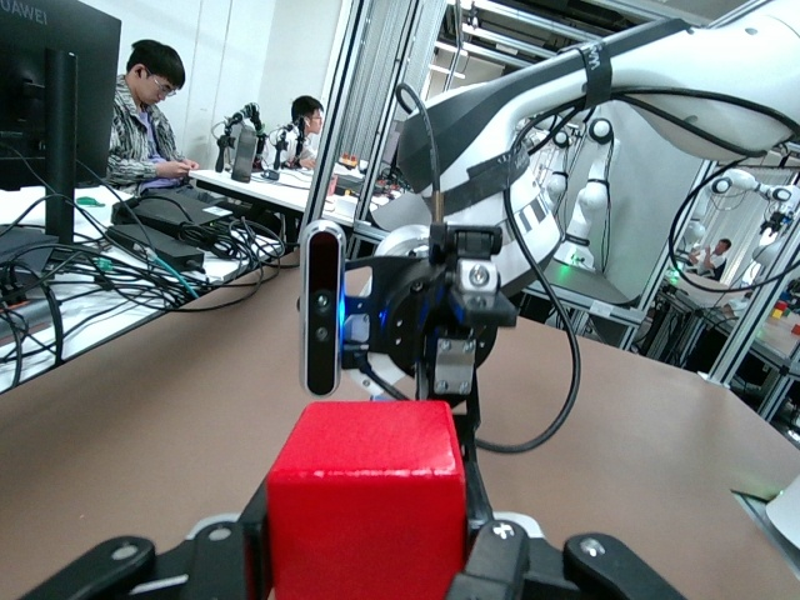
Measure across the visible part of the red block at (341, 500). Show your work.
Physical size ≈ 4.9 cm
Opposite edges: (268, 500), (465, 500)
Apparent size = 465 − 268 = 197 px
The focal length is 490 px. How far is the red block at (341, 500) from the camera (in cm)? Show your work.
Distance = focal length × physical size ÷ apparent size = 490 × 4.9 ÷ 197 = 12.2 cm
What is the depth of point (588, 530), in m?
0.57
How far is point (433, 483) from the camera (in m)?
0.12
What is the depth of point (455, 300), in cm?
26.8
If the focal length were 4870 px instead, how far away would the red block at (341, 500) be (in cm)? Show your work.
Distance = focal length × physical size ÷ apparent size = 4870 × 4.9 ÷ 197 = 121.1 cm
